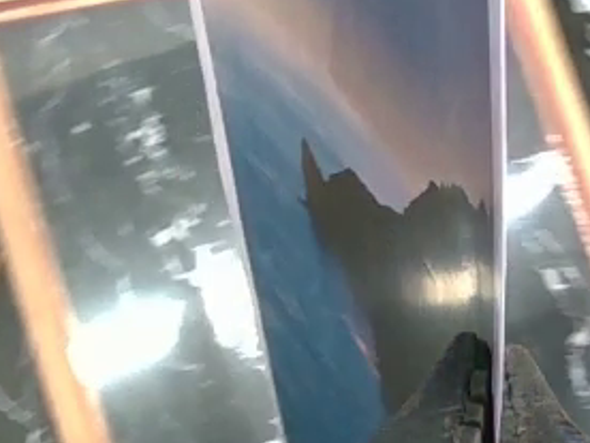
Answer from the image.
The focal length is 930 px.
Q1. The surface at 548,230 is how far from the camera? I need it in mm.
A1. ~559 millimetres

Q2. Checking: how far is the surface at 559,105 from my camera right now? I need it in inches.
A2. ~22.4 inches

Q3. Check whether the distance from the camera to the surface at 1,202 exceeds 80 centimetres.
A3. no

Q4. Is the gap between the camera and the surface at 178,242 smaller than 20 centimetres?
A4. no

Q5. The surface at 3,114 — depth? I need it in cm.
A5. ~54.0 centimetres

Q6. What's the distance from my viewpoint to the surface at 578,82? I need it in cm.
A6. ~58.3 centimetres

